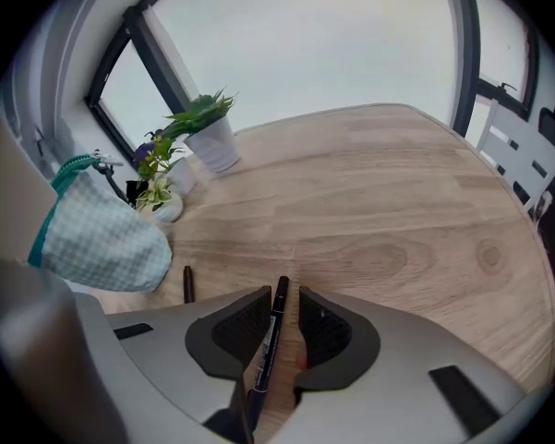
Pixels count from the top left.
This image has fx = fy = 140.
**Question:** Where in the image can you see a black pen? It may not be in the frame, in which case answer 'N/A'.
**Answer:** (270, 341)

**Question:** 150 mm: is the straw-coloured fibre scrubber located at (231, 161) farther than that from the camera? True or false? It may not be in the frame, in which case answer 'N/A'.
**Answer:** N/A

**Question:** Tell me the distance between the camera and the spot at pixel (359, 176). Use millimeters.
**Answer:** It's about 154 mm away.

